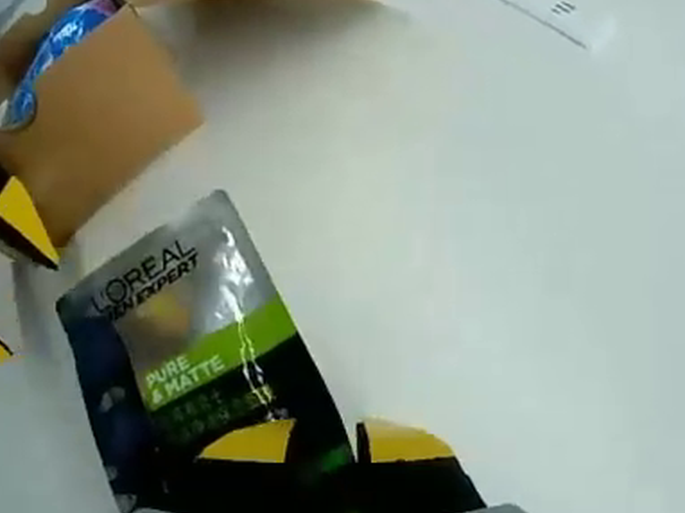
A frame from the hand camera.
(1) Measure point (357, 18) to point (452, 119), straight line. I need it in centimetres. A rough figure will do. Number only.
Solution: 11
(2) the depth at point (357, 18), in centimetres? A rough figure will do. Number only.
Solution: 22
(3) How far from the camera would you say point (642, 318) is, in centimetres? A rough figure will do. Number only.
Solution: 12
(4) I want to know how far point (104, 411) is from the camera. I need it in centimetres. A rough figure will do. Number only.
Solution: 14
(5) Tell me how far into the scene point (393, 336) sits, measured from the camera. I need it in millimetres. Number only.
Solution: 142
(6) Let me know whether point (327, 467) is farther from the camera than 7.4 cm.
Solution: yes
